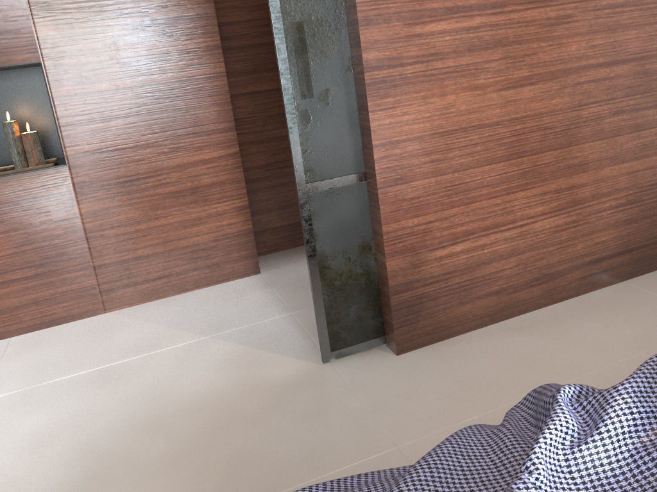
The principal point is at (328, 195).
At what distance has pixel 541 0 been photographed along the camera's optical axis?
212cm

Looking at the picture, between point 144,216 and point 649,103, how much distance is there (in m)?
2.43

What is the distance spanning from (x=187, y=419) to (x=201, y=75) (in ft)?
5.58

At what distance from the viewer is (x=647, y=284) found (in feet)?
8.11

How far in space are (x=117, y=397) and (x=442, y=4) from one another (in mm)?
1883

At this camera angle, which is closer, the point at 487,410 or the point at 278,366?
the point at 487,410

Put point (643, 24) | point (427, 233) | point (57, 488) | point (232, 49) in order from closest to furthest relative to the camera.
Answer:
point (57, 488) < point (427, 233) < point (643, 24) < point (232, 49)

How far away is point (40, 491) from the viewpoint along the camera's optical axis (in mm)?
1702

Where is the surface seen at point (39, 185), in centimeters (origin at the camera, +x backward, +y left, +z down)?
(-275, 140, -5)

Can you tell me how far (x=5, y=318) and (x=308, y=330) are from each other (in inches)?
60.9

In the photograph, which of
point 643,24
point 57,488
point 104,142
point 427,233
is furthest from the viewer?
point 104,142

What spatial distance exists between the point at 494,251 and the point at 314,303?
2.45 feet

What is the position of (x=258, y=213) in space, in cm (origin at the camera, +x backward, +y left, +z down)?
(-347, 43, 11)

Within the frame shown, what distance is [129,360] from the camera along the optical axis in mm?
2431

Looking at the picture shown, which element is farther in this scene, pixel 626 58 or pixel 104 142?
pixel 104 142

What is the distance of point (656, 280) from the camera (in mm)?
2505

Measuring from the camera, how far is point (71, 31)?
2.68 m

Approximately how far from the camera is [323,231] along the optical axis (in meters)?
2.08

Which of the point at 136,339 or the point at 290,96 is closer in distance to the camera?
the point at 290,96

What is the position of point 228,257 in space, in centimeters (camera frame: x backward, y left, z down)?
(-315, 56, 34)

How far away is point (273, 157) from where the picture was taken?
345 cm

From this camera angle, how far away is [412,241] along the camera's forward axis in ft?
6.93

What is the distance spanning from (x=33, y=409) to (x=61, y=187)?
1081 mm
